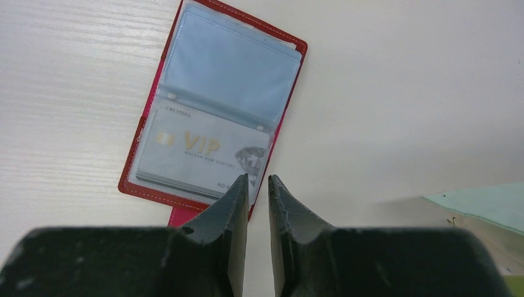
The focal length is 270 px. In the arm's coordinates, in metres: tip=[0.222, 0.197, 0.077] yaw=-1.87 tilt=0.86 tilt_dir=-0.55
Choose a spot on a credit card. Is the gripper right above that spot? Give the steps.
Credit card: at (202, 150)
Spot straight below the gripper: (237, 166)
Offset right in the picture ≈ -0.026 m
Offset up in the picture ≈ 0.012 m
Picture right, in the arm's axes = (cos(yaw), sin(yaw)) = (cos(-1.87), sin(-1.87)) = (-0.295, -0.956)
Picture up, in the arm's axes = (-sin(yaw), cos(yaw)) = (0.956, -0.295)
Move = offset right × picture right + offset up × picture up = -0.026 × (-0.295, -0.956) + 0.012 × (0.956, -0.295) = (0.019, 0.021) m
New position = tip + move = (0.222, 0.197) + (0.019, 0.021) = (0.241, 0.218) m
Length of the move = √(0.019² + 0.021²) = 0.028 m
Lined up (within 0.02 m)? 0.028 ≥ 0.02, so no
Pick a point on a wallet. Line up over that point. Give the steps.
Wallet: at (232, 59)
Spot straight below the gripper: (237, 166)
Offset right in the picture ≈ -0.004 m
Offset up in the picture ≈ 0.080 m
Picture right, in the arm's axes = (cos(yaw), sin(yaw)) = (cos(-1.87), sin(-1.87)) = (-0.295, -0.956)
Picture up, in the arm's axes = (-sin(yaw), cos(yaw)) = (0.956, -0.295)
Move = offset right × picture right + offset up × picture up = -0.004 × (-0.295, -0.956) + 0.080 × (0.956, -0.295) = (0.078, -0.020) m
New position = tip + move = (0.222, 0.197) + (0.078, -0.020) = (0.300, 0.177) m
Length of the move = √(0.078² + (-0.020)²) = 0.081 m
Lined up to begin with (within 0.02 m)? 0.081 ≥ 0.02, so no
